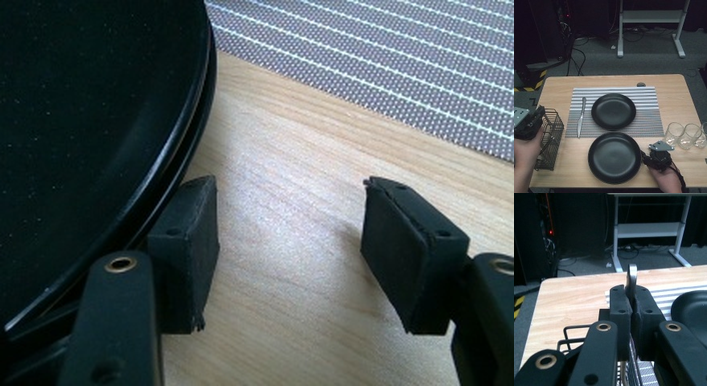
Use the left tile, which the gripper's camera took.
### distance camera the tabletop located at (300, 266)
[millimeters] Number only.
107

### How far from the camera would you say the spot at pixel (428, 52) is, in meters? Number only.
0.153

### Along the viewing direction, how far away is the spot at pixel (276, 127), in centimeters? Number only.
13.3

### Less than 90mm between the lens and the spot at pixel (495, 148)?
No.

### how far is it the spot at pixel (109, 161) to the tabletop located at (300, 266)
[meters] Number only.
0.064

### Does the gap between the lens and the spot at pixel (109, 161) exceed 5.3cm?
Yes.

